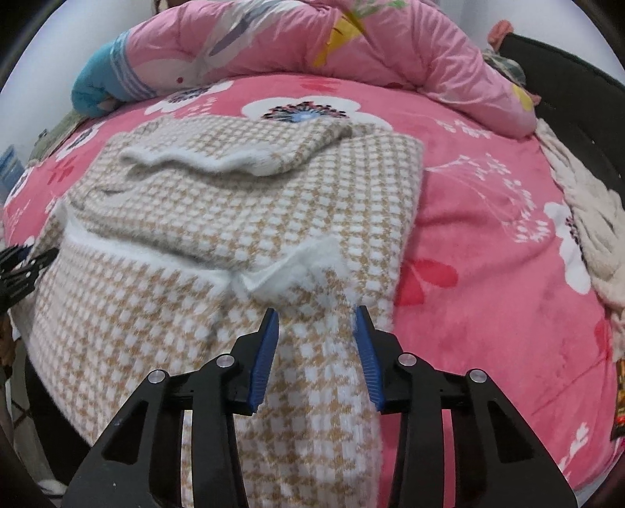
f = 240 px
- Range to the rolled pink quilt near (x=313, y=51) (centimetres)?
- Close to 40.7 cm.
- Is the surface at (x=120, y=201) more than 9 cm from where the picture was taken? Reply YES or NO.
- YES
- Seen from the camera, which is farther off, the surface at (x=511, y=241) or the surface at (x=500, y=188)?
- I think the surface at (x=500, y=188).
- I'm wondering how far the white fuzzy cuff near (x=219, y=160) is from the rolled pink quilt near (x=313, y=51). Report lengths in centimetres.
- approx 46.6 cm
